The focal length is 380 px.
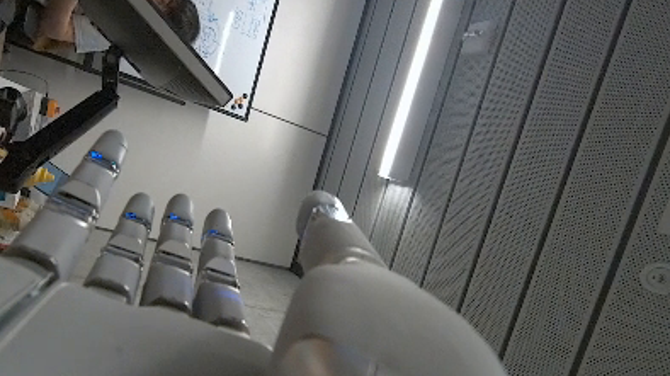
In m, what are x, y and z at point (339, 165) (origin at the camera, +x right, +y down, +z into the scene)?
(0.001, -0.120, 2.390)

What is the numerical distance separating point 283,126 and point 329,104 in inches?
13.33

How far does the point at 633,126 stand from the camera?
1333 millimetres

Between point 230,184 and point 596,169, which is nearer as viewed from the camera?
point 596,169

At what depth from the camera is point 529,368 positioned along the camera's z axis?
4.472ft

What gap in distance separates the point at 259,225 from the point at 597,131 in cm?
165.7

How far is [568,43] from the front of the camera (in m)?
1.534

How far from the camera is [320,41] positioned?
2.389m

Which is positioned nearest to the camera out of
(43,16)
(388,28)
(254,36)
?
(43,16)

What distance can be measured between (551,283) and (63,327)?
1527mm

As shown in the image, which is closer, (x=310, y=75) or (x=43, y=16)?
(x=43, y=16)

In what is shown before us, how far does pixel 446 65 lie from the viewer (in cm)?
192.3

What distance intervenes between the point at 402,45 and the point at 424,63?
356mm

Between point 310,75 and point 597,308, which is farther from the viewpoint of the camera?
point 310,75

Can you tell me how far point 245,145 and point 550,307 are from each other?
5.227 feet

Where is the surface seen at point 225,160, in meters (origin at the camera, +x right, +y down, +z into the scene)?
(-0.663, -0.152, 2.183)

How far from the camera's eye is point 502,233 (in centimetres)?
153.9

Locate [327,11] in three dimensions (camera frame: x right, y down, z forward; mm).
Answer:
(-76, -967, 2377)

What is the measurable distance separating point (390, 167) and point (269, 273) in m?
0.975

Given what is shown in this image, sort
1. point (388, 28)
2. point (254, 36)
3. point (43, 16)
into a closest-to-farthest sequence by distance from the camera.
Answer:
point (43, 16)
point (254, 36)
point (388, 28)

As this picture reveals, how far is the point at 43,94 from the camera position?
1605mm

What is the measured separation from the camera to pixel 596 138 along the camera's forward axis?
1.395 m

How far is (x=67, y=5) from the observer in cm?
123.3
